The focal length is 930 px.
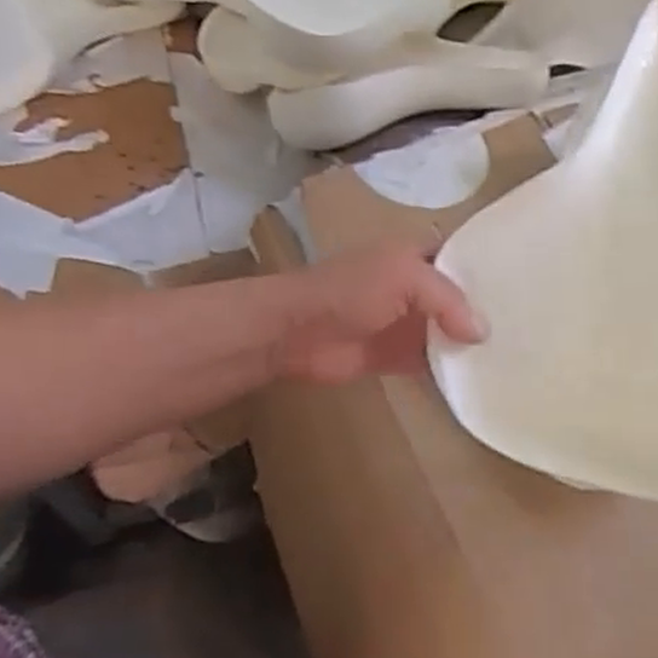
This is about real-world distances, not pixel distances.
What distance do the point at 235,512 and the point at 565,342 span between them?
92.4 cm

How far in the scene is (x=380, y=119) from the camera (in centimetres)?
82.8

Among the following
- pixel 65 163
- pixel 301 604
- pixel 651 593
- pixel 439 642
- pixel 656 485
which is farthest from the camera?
pixel 65 163

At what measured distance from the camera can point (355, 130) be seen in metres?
0.822

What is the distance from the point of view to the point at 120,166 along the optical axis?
0.926m

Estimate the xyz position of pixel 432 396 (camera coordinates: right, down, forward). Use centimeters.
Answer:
(7.2, 4.6, 65.0)

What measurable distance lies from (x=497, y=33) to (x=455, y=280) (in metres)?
0.542

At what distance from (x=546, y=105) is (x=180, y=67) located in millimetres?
393

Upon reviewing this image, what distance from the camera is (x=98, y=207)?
905 millimetres

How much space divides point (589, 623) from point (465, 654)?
0.295 feet

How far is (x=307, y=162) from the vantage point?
2.864 ft

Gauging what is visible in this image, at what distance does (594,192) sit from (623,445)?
121 millimetres

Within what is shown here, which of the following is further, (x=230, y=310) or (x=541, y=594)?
(x=541, y=594)

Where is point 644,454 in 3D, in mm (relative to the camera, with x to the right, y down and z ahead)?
(147, 58, 429)

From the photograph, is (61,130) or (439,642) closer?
(439,642)

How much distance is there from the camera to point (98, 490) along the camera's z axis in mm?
1292

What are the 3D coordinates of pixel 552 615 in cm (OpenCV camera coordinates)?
(14.4, 18.3, 60.9)

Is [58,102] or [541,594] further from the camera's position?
[58,102]

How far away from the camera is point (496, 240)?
45.9 cm

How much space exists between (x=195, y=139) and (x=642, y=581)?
23.18 inches

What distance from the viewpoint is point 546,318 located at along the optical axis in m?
0.453

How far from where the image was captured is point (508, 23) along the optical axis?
91.2 cm

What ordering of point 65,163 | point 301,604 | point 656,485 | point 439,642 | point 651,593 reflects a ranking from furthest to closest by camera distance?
point 65,163
point 301,604
point 439,642
point 651,593
point 656,485
